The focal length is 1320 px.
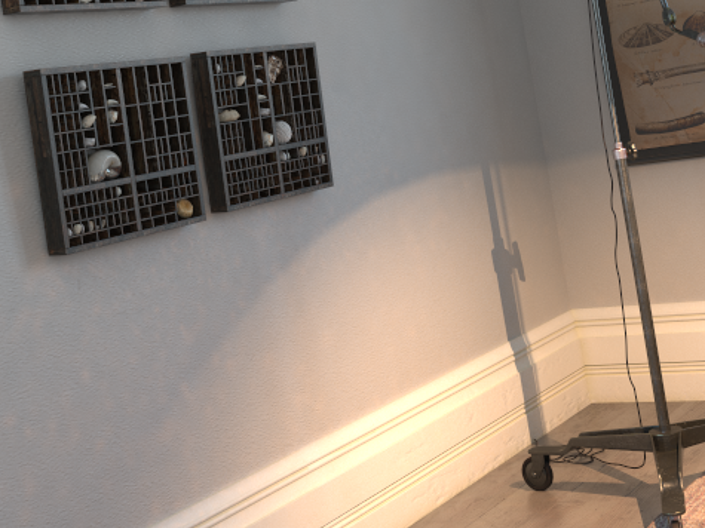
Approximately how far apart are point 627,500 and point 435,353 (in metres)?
0.77

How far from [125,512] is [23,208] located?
2.44ft

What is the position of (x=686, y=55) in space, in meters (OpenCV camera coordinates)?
(1.17, -0.73, 4.51)

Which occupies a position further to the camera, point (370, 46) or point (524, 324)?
point (524, 324)

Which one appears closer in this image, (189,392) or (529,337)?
(189,392)

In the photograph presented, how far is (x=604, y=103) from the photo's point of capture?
15.6 feet

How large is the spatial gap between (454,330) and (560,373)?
0.67 metres

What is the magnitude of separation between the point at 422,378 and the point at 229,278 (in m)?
0.94

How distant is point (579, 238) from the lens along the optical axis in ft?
16.2

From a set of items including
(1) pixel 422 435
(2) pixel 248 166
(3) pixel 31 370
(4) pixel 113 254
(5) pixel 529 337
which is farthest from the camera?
(5) pixel 529 337

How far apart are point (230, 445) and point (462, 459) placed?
41.5 inches

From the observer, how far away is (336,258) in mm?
3840

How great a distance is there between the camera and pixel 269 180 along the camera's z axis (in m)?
3.55

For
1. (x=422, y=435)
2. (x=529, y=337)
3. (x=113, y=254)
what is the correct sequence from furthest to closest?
(x=529, y=337) → (x=422, y=435) → (x=113, y=254)

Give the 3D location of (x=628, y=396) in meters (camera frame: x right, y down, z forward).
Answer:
(1.03, 0.49, 4.90)

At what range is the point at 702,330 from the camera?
15.4ft

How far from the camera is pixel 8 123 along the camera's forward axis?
9.55 ft

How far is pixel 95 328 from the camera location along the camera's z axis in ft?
10.1

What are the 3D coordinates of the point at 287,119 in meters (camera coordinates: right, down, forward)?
(-0.18, -0.40, 3.63)

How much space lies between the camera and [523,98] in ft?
15.9

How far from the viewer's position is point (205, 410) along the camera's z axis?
3357mm

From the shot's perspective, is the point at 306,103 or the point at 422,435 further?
the point at 422,435

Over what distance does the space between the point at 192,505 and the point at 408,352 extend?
1036 mm
